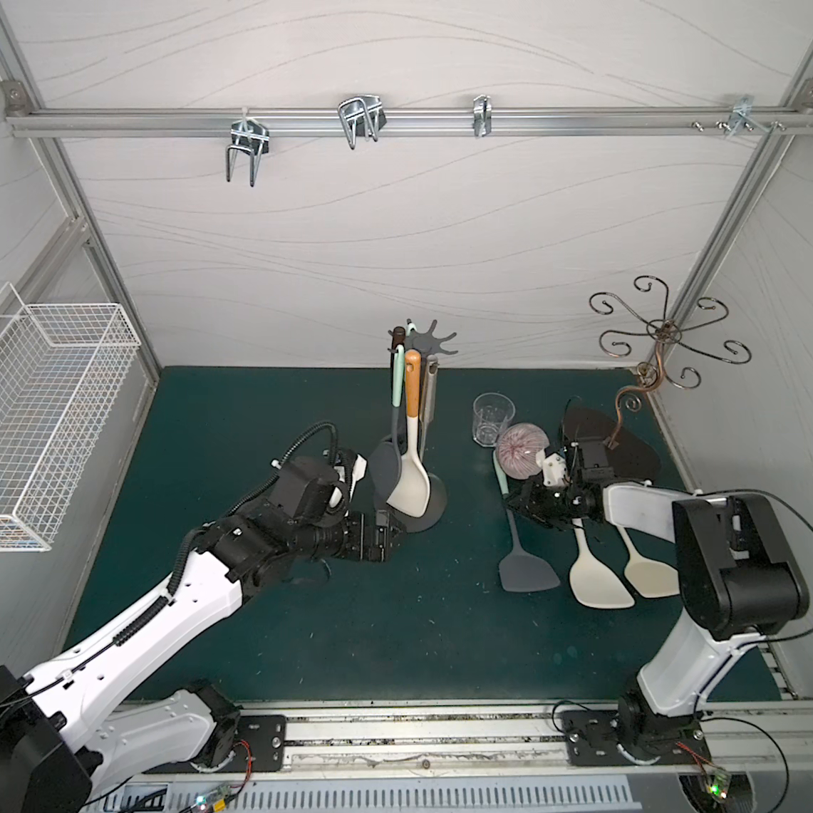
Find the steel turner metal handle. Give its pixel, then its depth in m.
(430, 372), 0.704 m
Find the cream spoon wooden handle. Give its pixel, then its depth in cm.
(412, 497), 89.5 cm
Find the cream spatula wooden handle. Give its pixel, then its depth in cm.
(593, 583), 88.7 cm
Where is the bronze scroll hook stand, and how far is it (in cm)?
(655, 323), 86.7 cm
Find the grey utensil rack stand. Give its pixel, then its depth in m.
(427, 343), 0.715 m
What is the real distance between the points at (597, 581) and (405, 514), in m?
0.346
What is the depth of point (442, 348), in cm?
71.2
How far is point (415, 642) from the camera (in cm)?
84.3
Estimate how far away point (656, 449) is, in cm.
108.1
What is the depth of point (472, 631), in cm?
85.3
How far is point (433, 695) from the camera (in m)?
0.797
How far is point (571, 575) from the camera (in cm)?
89.6
